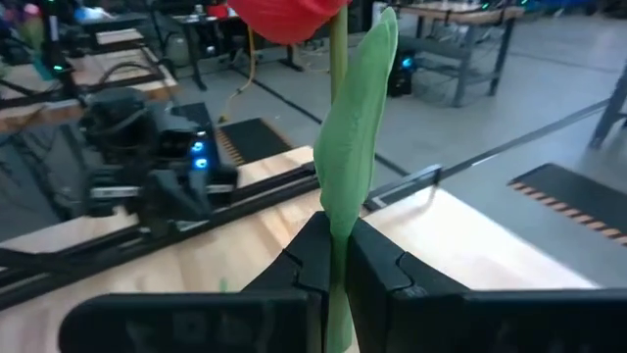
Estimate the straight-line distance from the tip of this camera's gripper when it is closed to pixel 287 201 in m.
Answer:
0.560

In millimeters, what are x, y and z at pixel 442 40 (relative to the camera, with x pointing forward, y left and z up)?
(3152, -1300, 1327)

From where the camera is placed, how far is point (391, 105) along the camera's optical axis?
3.271 meters

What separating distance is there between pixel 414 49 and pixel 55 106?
9.942ft

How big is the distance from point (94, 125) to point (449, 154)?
244.3 centimetres

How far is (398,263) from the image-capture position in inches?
2.67

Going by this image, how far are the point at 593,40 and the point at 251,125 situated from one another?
17.860ft

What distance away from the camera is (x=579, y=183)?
6.701 feet

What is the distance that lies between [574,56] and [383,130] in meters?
3.509

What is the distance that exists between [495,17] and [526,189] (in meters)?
1.715

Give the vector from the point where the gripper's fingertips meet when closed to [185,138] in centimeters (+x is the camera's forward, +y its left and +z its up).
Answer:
(27.7, 16.5, 6.1)

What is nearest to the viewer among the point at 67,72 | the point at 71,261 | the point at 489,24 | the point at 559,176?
the point at 71,261

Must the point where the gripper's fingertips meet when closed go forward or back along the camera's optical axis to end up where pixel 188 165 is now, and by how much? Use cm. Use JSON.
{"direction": "forward", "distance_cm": 28.8}

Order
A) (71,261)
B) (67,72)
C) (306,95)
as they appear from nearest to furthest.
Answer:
(71,261) → (67,72) → (306,95)

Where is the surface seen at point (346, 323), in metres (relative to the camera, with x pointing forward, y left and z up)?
(0.102, -0.011, -0.048)

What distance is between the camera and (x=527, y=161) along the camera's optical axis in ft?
7.572

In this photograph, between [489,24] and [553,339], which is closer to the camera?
[553,339]

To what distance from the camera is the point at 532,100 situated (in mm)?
3205

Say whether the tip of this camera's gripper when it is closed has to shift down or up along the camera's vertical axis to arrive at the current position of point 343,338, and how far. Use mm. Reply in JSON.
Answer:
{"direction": "down", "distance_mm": 35}

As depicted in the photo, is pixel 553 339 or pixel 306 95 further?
pixel 306 95

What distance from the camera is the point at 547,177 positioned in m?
2.124

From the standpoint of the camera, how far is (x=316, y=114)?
3.154m

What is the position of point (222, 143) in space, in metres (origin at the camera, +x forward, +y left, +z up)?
(2.683, 0.754, 0.254)

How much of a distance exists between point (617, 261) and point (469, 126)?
5.002 ft

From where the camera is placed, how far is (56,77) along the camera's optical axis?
1.353m

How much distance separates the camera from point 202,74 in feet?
14.539

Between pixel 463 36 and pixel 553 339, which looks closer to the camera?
pixel 553 339
